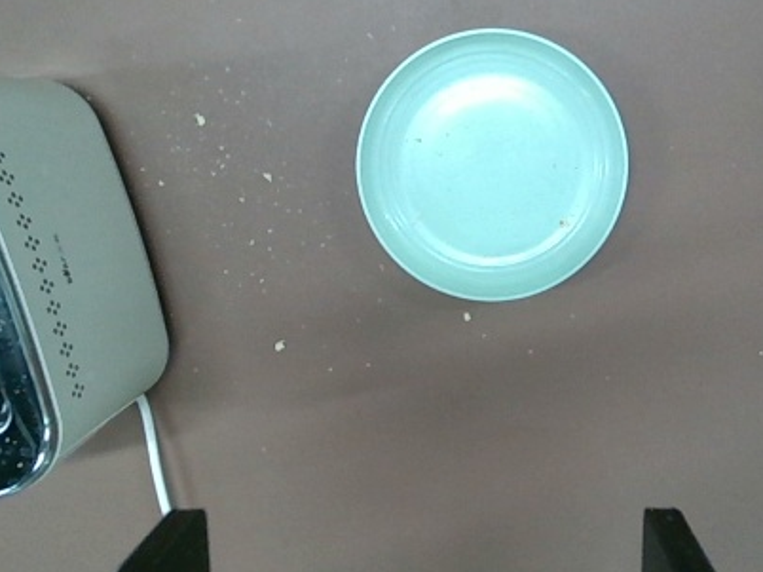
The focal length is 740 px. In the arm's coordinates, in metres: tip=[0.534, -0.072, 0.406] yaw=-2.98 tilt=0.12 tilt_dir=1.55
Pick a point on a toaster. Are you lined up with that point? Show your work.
Toaster: at (16, 324)
Where the gripper would land: (472, 217)
Gap right in the picture ~ -0.247 m
Gap up in the picture ~ -0.026 m
Picture right, in the arm's axes = (cos(yaw), sin(yaw)) = (cos(-2.98), sin(-2.98)) = (-0.987, -0.161)
Picture up, in the arm's axes = (-sin(yaw), cos(yaw)) = (0.161, -0.987)
Move = gap right * picture right + gap up * picture up = -0.247 * (-0.987, -0.161) + (-0.026) * (0.161, -0.987) = (0.240, 0.065) m
New position = tip + move = (0.534, -0.072) + (0.240, 0.065) = (0.774, -0.007) m
Length of the move = sqrt(0.240**2 + 0.065**2) = 0.249 m
Lined up (within 0.02 m)? 0.249 >= 0.02, so no
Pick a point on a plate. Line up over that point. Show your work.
Plate: at (492, 162)
Where the gripper would land: (472, 217)
Gap right in the picture ~ 0.016 m
Gap up in the picture ~ 0.041 m
Picture right, in the arm's axes = (cos(yaw), sin(yaw)) = (cos(-2.98), sin(-2.98)) = (-0.987, -0.161)
Picture up, in the arm's axes = (-sin(yaw), cos(yaw)) = (0.161, -0.987)
Move = gap right * picture right + gap up * picture up = 0.016 * (-0.987, -0.161) + 0.041 * (0.161, -0.987) = (-0.009, -0.043) m
New position = tip + move = (0.534, -0.072) + (-0.009, -0.043) = (0.525, -0.115) m
Length of the move = sqrt((-0.009)**2 + (-0.043)**2) = 0.044 m
Lined up to begin with (within 0.02 m)? 0.044 >= 0.02, so no
